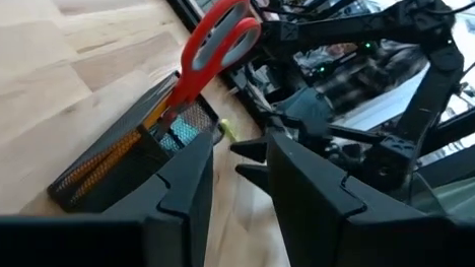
Question: Would you say the scissors is less than 0.23 m from the gripper's fingertips? Return a boolean.
Answer: true

Question: relative position of the organizer located at (127,155) wrt fingertips in gripper coords
Answer: The three-part move needed to put the fingertips on the organizer located at (127,155) is 0.076 m left, 0.070 m down and 0.114 m forward.

